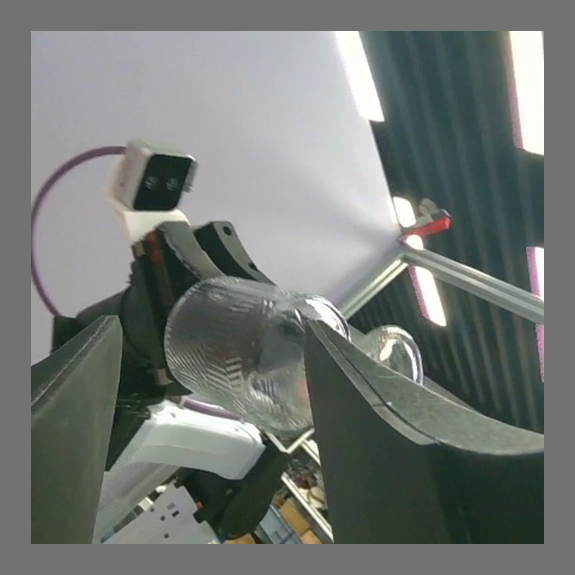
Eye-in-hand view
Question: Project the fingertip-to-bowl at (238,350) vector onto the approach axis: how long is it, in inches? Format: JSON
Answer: {"estimate_in": 1.8}

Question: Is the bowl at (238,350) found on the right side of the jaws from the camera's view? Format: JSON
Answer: {"estimate": true}

